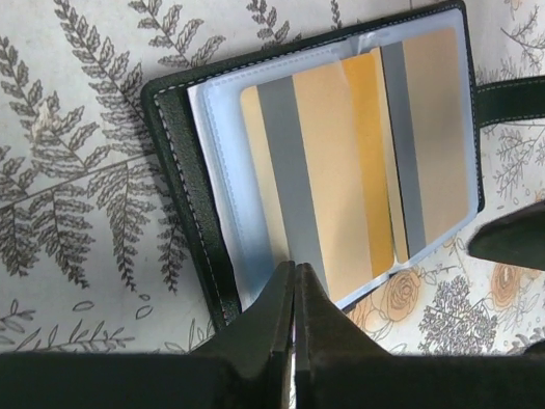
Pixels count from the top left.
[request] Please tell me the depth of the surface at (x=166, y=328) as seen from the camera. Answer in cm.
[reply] 13.5
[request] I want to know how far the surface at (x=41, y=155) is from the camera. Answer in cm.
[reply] 11.0
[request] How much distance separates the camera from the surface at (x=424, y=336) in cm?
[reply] 21.8
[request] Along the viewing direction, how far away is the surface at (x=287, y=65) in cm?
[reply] 13.9
